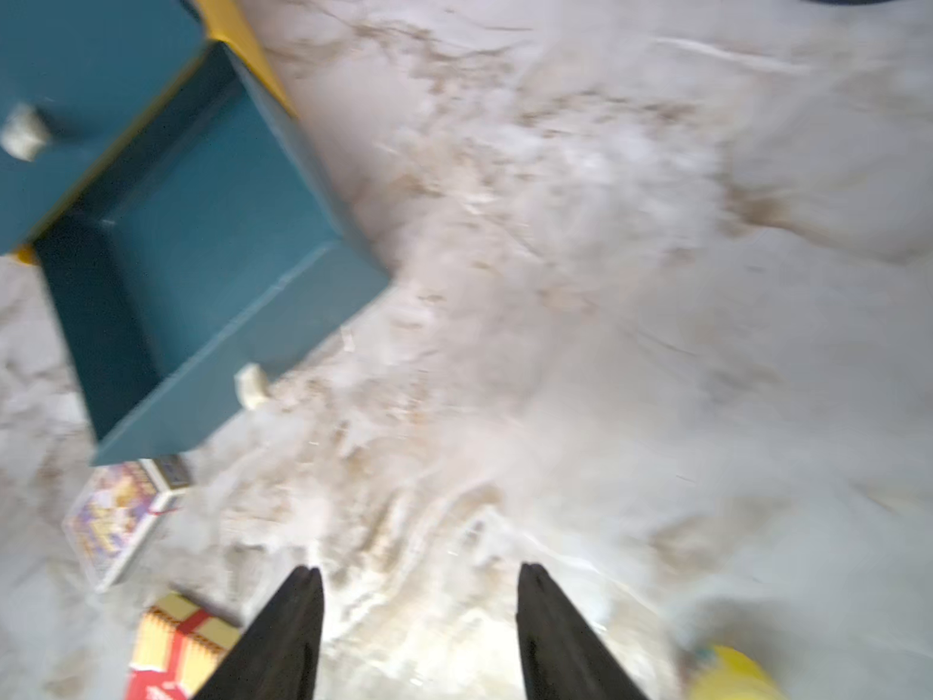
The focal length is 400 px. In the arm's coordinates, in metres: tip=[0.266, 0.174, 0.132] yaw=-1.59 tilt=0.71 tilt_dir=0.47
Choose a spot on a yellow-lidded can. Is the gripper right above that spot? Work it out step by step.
Yellow-lidded can: pixel (732, 688)
Going straight down, the gripper lands at: (510, 498)
Gap right in the picture ≈ 0.083 m
Gap up in the picture ≈ -0.053 m
Picture right, in the arm's axes = (cos(yaw), sin(yaw)) = (cos(-1.59), sin(-1.59)) = (-0.019, -1.000)
Picture up, in the arm's axes = (-sin(yaw), cos(yaw)) = (1.000, -0.019)
Move = gap right × picture right + gap up × picture up = 0.083 × (-0.019, -1.000) + (-0.053) × (1.000, -0.019) = (-0.055, -0.082) m
Goal = tip + move = (0.266, 0.174) + (-0.055, -0.082) = (0.211, 0.092) m
Distance to move = √((-0.055)² + (-0.082)²) = 0.099 m
Lined up (within 0.02 m)? 0.099 ≥ 0.02, so no
